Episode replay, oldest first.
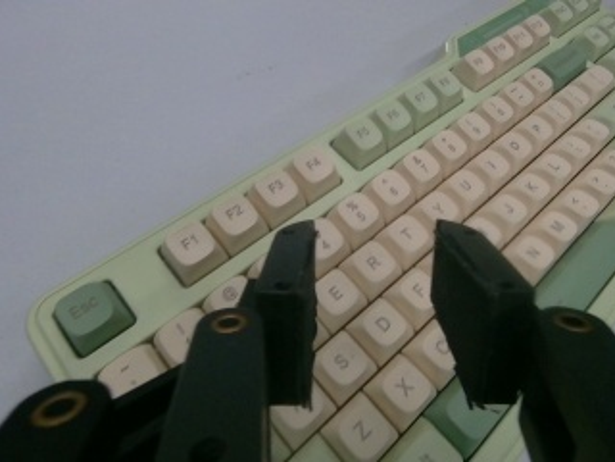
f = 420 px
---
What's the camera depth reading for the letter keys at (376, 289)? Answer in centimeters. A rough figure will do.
15 centimeters
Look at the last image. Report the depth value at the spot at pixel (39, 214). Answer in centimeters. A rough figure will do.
20 centimeters
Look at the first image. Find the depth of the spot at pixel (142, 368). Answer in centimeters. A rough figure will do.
13 centimeters
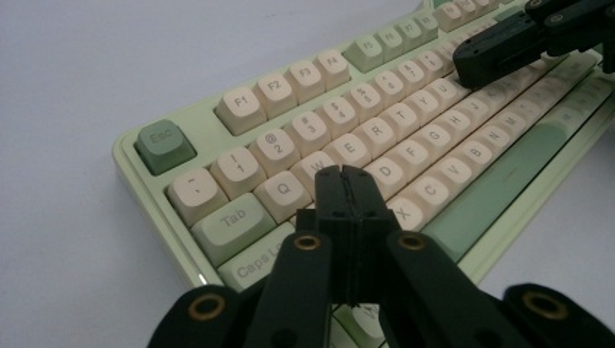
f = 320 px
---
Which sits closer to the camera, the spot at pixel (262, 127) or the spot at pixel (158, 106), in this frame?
The spot at pixel (262, 127)
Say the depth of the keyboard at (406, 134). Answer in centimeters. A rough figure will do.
16 centimeters
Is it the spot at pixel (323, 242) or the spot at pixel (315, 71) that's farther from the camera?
The spot at pixel (315, 71)
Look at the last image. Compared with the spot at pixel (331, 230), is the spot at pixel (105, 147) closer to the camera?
No
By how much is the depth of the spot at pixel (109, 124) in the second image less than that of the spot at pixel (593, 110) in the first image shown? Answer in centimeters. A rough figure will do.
3 centimeters
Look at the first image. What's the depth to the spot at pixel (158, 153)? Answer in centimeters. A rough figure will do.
22 centimeters
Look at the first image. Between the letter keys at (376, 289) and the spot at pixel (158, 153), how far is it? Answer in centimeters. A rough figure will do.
14 centimeters
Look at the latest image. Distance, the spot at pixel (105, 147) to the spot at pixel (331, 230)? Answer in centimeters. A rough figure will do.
15 centimeters
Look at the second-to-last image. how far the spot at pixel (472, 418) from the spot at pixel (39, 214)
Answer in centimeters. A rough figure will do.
20 centimeters
